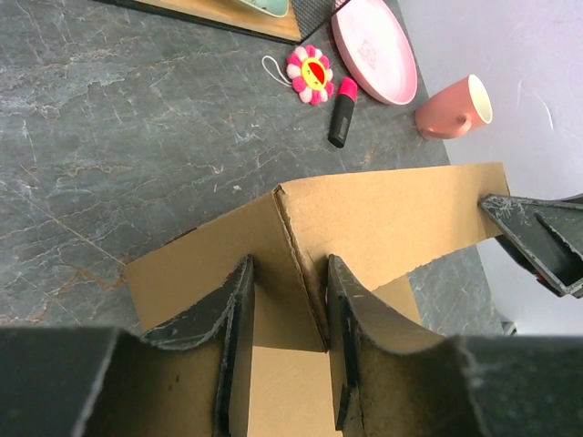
the spot at pixel column 179, row 53 vs the spot at pixel column 275, row 303 farther: spot at pixel column 179, row 53
proximity winner the spot at pixel column 343, row 120 vs the spot at pixel column 341, row 180: spot at pixel column 341, row 180
measured depth of the spot at pixel column 25, row 219 (metres): 0.222
the spot at pixel column 192, row 419 observed depth (metres): 0.067
the spot at pixel column 343, row 120 distance from the spot at pixel column 25, row 219 (metres): 0.348
